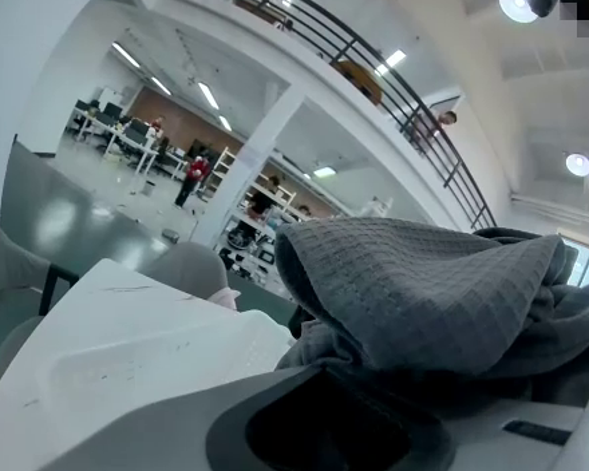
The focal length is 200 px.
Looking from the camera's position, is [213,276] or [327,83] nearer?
[213,276]

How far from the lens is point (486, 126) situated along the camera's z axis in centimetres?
294.1

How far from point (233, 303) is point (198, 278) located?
0.667ft

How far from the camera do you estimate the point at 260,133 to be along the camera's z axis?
7.558ft

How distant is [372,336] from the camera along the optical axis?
0.10m

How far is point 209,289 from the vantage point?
3.058 ft

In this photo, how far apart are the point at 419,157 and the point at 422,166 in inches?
5.76

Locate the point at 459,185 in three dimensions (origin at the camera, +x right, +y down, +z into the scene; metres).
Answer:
(3.094, -1.067, 3.103)

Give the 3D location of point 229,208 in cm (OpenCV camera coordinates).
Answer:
(-79.0, -34.0, 246.2)

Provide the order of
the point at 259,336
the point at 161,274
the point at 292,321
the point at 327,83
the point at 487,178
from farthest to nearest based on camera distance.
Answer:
the point at 487,178 > the point at 327,83 > the point at 292,321 > the point at 161,274 > the point at 259,336

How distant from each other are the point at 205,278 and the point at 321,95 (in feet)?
8.16

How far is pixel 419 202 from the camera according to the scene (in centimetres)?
281.1

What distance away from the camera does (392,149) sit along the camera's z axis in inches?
100.58

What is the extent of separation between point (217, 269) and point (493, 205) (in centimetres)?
552.9

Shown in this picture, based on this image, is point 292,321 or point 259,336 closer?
point 259,336

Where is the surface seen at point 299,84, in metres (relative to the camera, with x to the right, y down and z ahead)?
(0.009, -1.843, 2.231)

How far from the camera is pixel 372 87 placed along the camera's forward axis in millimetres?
2605

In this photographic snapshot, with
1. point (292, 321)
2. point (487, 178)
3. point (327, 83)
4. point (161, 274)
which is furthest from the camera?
point (487, 178)

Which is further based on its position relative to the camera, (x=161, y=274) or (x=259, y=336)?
(x=161, y=274)

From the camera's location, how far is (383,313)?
0.10 m

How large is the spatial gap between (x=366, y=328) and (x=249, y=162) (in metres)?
2.50

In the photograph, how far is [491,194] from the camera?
331.4 centimetres

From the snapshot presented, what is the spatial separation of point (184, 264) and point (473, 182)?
467.8 cm
